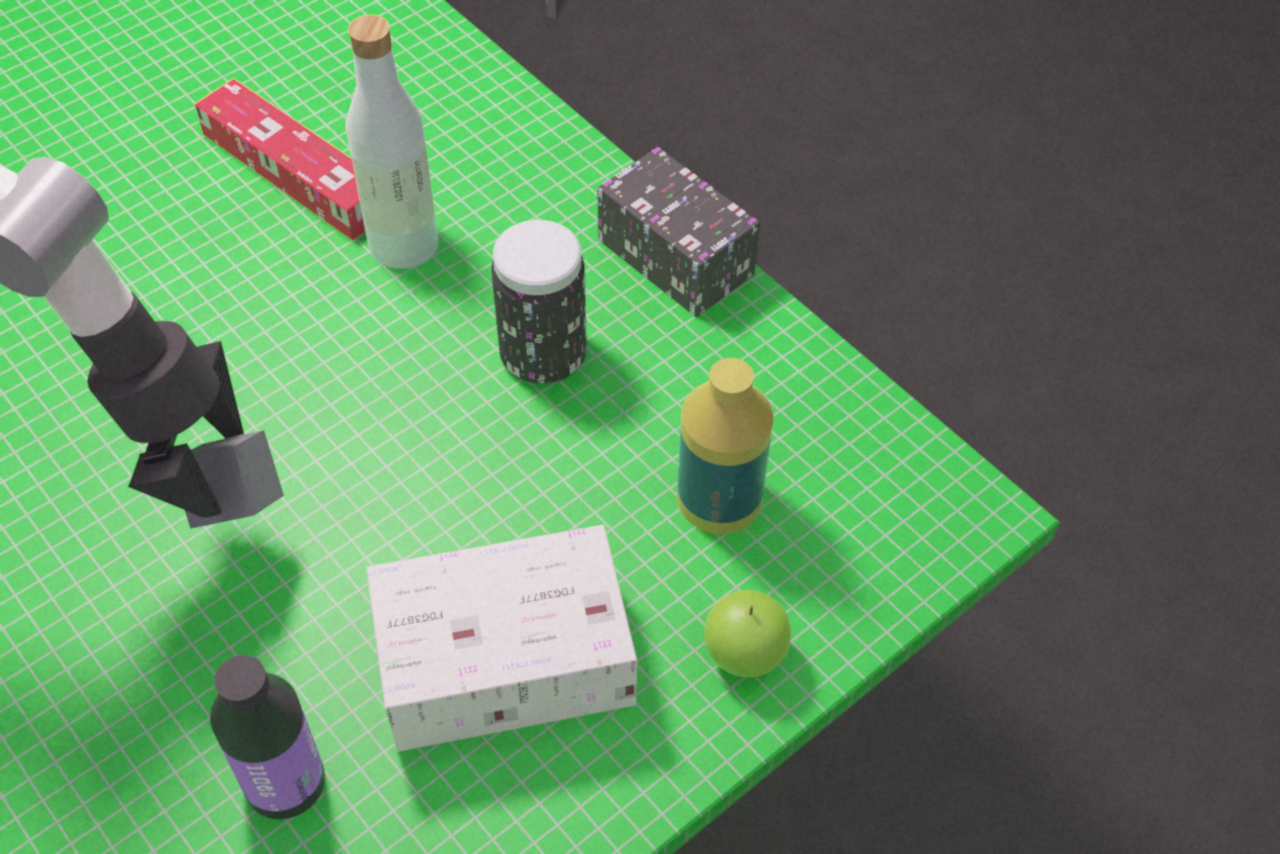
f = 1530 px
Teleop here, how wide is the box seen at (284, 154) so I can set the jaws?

5.8 cm

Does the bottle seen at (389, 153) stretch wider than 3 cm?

yep

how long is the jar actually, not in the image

13.2 cm

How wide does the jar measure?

6.9 cm

